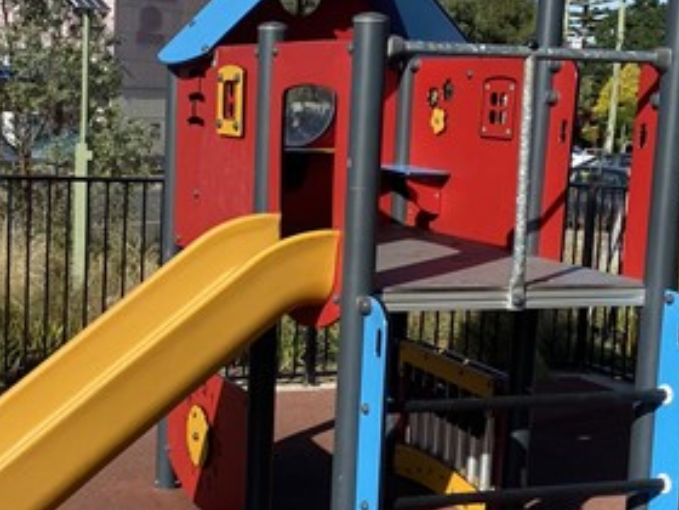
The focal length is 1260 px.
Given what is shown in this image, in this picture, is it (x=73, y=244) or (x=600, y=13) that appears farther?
(x=600, y=13)

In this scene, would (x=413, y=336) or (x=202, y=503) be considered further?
(x=413, y=336)

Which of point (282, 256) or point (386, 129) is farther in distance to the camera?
point (386, 129)

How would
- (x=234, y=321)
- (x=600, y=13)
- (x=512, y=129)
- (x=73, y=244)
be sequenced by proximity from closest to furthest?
(x=234, y=321) → (x=512, y=129) → (x=73, y=244) → (x=600, y=13)

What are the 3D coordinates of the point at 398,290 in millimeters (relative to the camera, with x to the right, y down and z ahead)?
(199, 119, 4284)

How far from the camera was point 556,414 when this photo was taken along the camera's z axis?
8.31 metres

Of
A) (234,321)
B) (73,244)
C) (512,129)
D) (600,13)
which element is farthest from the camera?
(600,13)

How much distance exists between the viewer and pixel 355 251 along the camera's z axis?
4227 mm

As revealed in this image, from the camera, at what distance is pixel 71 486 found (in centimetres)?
421

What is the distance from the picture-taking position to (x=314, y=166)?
6.18 meters

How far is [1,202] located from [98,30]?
481 cm

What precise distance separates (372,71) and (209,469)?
7.62 feet

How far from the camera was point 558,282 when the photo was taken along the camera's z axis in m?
4.63

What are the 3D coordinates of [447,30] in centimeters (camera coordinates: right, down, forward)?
(52, -110, 623)

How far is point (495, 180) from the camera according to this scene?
5.59 m

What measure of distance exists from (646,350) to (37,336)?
15.7 feet

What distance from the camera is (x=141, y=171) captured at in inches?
570

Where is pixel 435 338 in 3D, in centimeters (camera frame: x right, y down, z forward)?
(68, 60, 903)

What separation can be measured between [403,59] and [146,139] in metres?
11.2

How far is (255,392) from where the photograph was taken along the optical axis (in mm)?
5113

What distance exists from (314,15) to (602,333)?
16.9 ft

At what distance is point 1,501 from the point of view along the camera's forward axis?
160 inches

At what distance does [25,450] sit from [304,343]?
16.7ft
